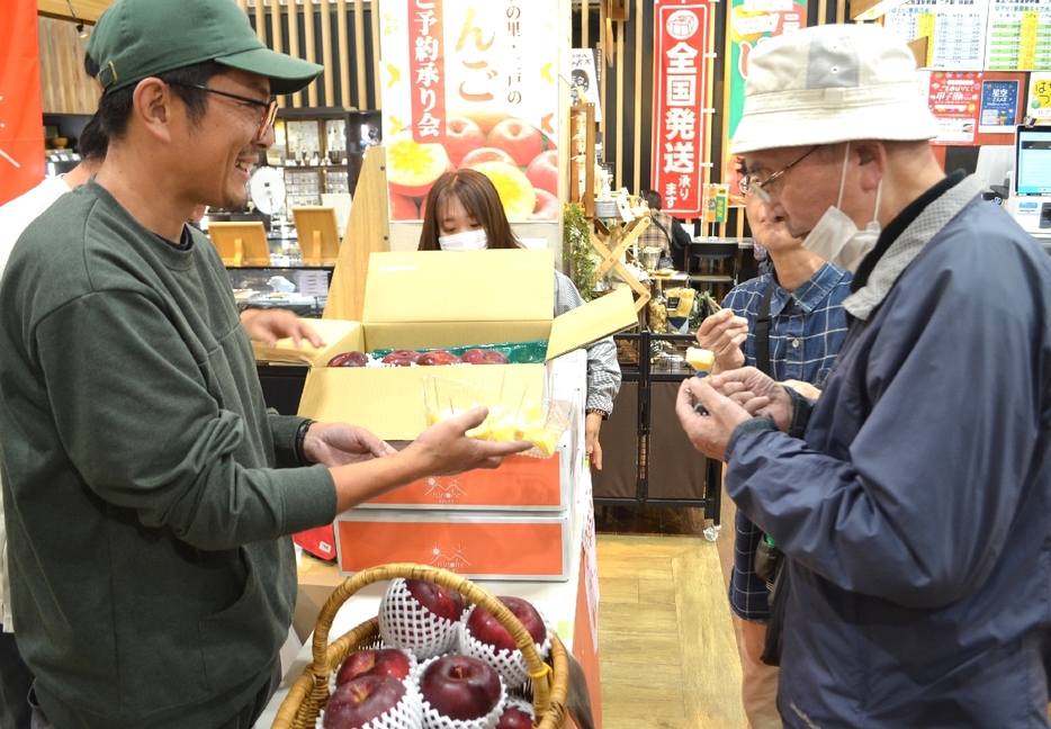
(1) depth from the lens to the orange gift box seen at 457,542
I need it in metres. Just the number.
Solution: 1.57
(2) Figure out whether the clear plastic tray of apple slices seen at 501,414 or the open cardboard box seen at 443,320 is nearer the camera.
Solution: clear plastic tray of apple slices
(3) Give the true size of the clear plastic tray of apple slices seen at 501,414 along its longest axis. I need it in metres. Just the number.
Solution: 0.19
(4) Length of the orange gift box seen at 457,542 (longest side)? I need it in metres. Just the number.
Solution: 0.32
